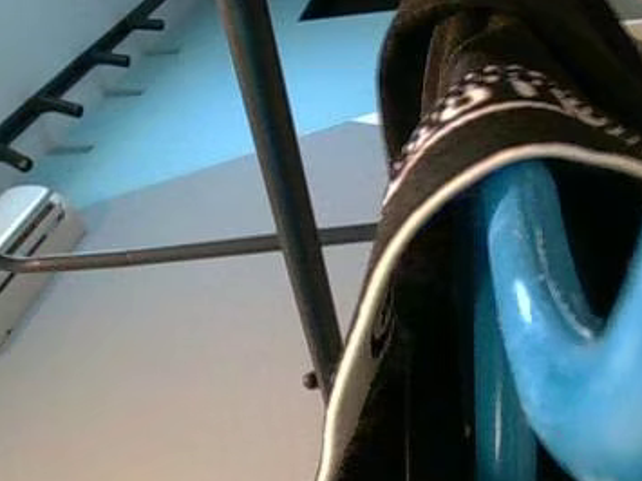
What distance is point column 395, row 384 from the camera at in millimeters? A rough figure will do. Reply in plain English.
The range from the camera to point column 395, row 384 is 76 mm.
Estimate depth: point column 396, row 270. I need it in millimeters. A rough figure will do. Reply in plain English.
The distance from the camera to point column 396, row 270 is 77 mm.
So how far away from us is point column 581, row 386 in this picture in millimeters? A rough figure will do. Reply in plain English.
In camera coordinates, point column 581, row 386 has a depth of 65 mm.
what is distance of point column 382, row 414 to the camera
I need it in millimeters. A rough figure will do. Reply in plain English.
The camera is separated from point column 382, row 414 by 75 mm.
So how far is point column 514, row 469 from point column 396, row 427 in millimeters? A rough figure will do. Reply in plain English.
As the crow flies, point column 514, row 469 to point column 396, row 427 is 12 mm.
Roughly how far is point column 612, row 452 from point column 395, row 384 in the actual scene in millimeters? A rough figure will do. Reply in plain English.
The straight-line distance between point column 612, row 452 and point column 395, row 384 is 23 mm.
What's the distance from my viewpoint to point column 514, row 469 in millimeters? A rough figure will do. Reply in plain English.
The distance between the lens and point column 514, row 469 is 68 mm.
